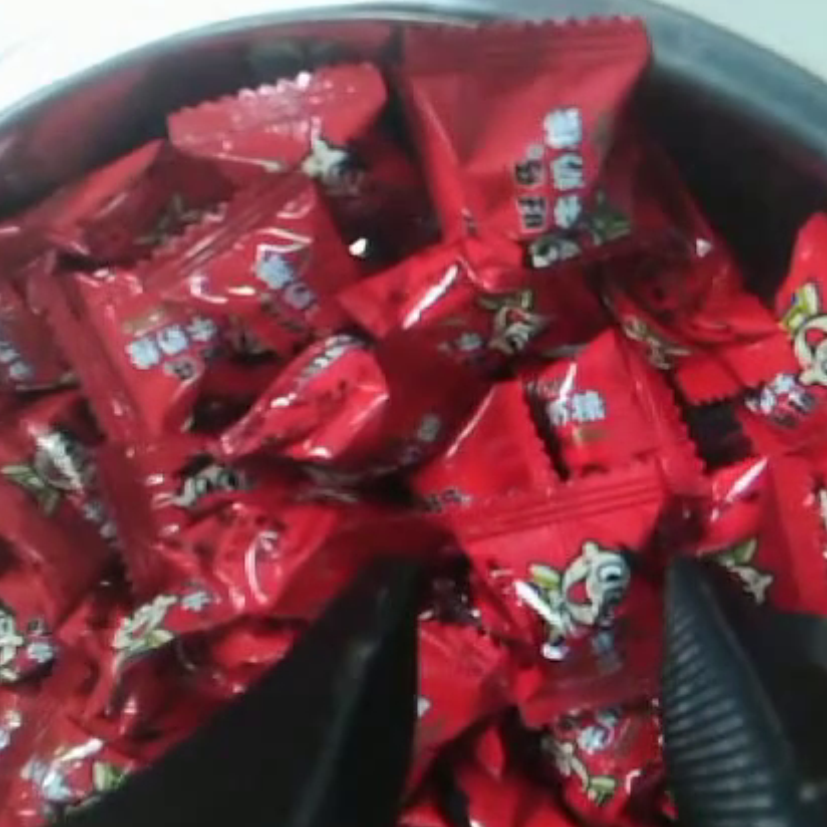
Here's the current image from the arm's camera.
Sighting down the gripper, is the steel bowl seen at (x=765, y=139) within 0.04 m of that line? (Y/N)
N.
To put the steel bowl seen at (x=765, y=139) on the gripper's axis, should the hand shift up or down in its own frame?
up
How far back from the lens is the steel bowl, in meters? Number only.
0.124
